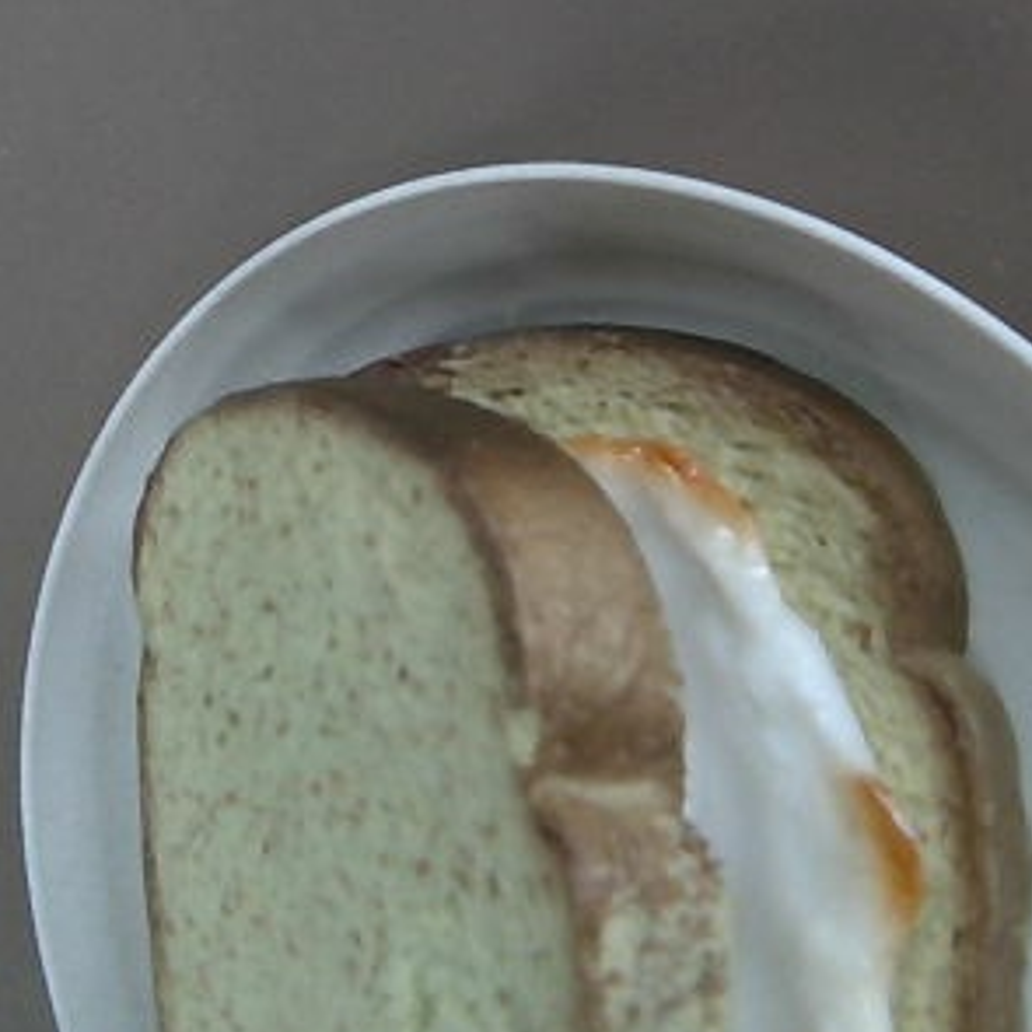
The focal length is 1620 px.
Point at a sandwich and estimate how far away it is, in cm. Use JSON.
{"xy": [578, 785], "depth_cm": 15.7}
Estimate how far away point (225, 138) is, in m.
0.273
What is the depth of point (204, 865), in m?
0.203
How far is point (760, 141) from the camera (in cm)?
21.8
